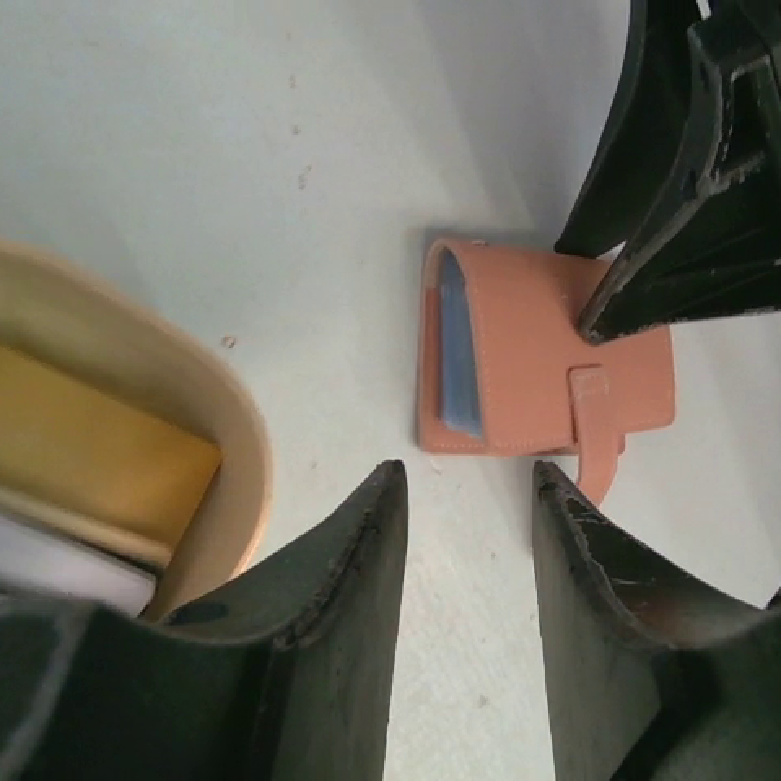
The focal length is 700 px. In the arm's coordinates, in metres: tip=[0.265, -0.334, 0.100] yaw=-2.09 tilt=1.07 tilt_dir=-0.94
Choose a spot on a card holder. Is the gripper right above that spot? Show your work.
Card holder: at (565, 394)
Where the gripper would land: (300, 462)
Offset right in the picture ≈ 0.089 m
Offset up in the picture ≈ 0.022 m
Picture right, in the arm's axes = (cos(yaw), sin(yaw)) = (cos(-2.09), sin(-2.09)) = (-0.496, -0.868)
Picture up, in the arm's axes = (-sin(yaw), cos(yaw)) = (0.868, -0.496)
Move = offset right · picture right + offset up · picture up = 0.089 · (-0.496, -0.868) + 0.022 · (0.868, -0.496) = (-0.025, -0.088) m
New position = tip + move = (0.265, -0.334) + (-0.025, -0.088) = (0.240, -0.422) m
Distance to move = √((-0.025)² + (-0.088)²) = 0.091 m
Lined up (within 0.02 m)? 0.091 ≥ 0.02, so no
